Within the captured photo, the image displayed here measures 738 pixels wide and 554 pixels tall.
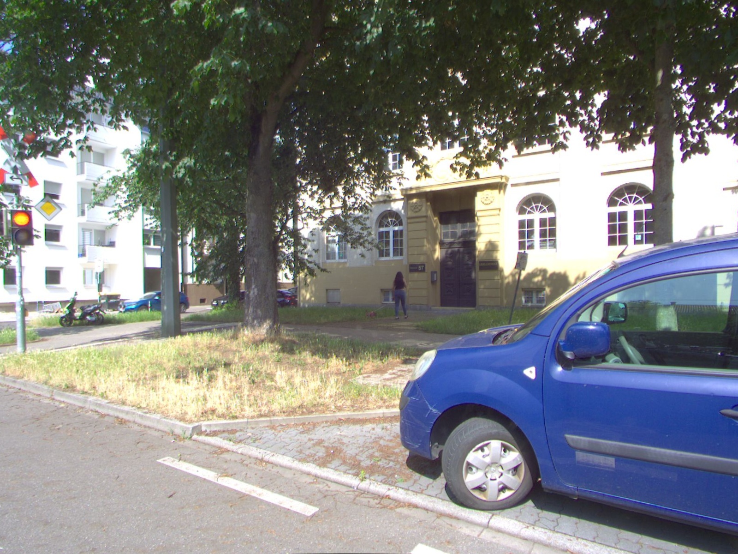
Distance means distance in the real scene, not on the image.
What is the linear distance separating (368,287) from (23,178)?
15345 mm

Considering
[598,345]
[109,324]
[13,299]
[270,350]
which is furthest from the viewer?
[13,299]

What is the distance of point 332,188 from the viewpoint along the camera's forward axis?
12443 millimetres

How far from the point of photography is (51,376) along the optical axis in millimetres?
6429

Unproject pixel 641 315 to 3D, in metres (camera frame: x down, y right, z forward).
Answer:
(0.21, 1.55, 2.67)

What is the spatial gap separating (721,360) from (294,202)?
15.4 meters

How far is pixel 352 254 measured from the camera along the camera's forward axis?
23228 millimetres

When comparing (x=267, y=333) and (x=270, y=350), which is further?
(x=267, y=333)

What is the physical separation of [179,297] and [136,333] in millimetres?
2321

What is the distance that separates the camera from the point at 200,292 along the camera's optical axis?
37076 mm

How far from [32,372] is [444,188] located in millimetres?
16602

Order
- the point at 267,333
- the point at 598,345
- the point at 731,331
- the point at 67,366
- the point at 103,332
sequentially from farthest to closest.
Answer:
the point at 103,332
the point at 267,333
the point at 67,366
the point at 731,331
the point at 598,345

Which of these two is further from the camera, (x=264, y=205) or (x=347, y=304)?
(x=347, y=304)

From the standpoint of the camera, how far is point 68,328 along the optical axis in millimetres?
16078

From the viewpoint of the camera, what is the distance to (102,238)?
32887 millimetres

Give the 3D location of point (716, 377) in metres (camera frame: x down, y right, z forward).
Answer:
(0.75, 2.68, 3.65)

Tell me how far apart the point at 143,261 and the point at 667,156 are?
109ft

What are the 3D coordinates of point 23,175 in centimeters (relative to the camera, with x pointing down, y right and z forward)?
(-214, -757, 954)

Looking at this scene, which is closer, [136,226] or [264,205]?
[264,205]

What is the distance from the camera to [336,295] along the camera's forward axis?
23.9 meters

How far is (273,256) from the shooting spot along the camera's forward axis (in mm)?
9932

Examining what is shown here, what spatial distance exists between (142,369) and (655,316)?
22.4 ft

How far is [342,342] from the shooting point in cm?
950
